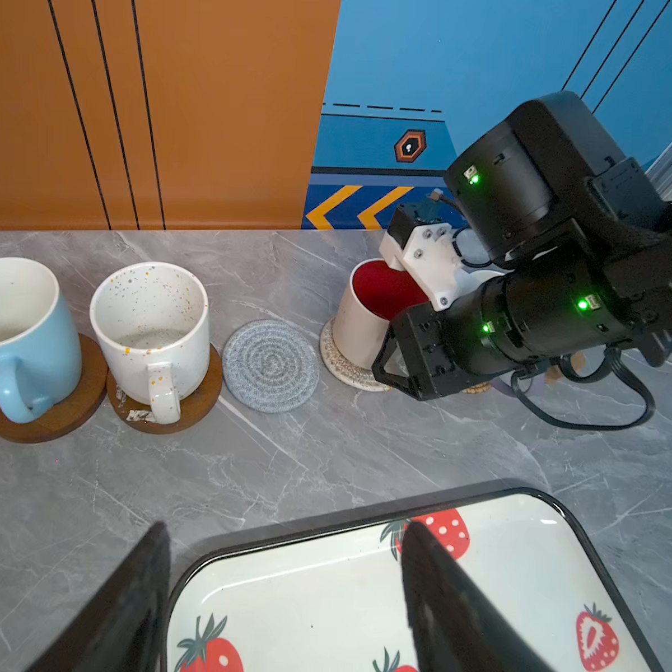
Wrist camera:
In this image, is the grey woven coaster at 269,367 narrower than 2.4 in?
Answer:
no
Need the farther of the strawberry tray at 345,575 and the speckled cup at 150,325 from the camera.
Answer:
The speckled cup is further away.
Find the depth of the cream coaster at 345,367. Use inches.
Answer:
Its depth is about 16 in.
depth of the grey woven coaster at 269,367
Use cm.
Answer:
It's roughly 40 cm from the lens.
